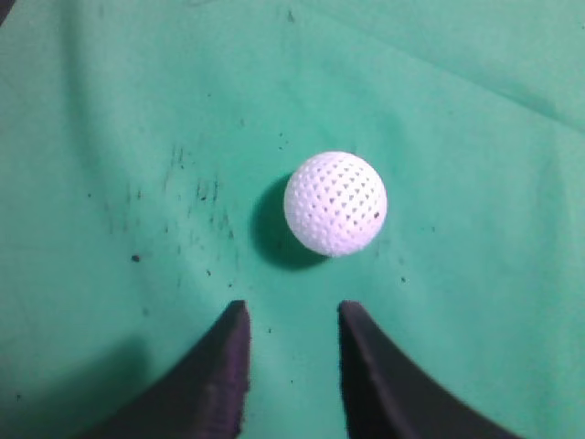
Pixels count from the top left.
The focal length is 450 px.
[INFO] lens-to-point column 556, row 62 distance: 19.5 cm.
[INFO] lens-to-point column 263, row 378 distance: 20.3 cm.
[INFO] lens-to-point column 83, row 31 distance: 19.3 cm.
